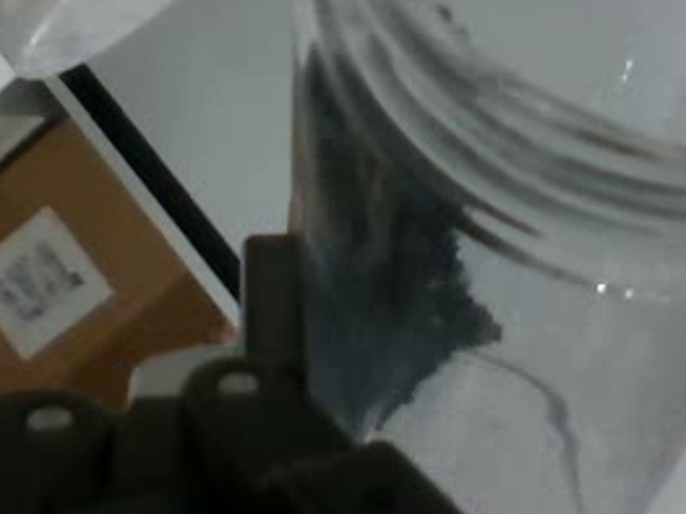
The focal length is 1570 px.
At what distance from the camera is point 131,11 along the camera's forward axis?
0.362 metres

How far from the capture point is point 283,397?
143 mm

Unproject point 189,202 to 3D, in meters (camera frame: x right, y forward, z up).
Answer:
(-0.094, 0.961, 0.033)

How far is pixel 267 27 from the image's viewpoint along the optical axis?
111.3 centimetres

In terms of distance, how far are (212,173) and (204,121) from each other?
0.038 metres

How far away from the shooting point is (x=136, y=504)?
138 millimetres

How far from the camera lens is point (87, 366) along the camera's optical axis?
1396 millimetres

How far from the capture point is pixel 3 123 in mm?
1287

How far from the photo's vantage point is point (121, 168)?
3.294 ft

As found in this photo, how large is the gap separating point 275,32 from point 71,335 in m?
0.412

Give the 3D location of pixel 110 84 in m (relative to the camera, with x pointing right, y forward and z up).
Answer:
(-0.170, 1.146, 0.126)

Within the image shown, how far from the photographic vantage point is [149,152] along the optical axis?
38.09 inches

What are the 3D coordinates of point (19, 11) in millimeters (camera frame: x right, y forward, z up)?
(-68, 327, 52)

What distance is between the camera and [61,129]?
1.378 metres
